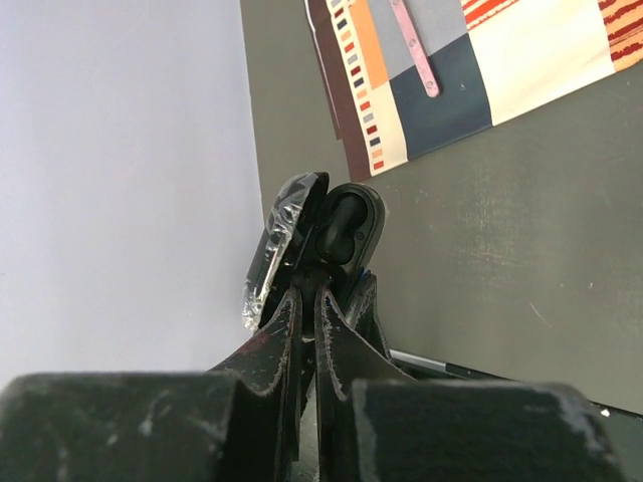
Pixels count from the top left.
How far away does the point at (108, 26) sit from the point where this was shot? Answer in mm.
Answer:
That's 498mm.
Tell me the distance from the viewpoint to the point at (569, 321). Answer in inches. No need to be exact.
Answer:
It's roughly 13in from the lens.
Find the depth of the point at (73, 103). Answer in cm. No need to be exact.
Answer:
The point at (73, 103) sits about 48cm away.
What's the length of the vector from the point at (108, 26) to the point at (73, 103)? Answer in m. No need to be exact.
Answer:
That's roughly 0.11m.
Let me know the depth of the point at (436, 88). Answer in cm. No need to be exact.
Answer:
Depth: 38cm.
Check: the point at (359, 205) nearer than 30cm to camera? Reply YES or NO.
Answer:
YES
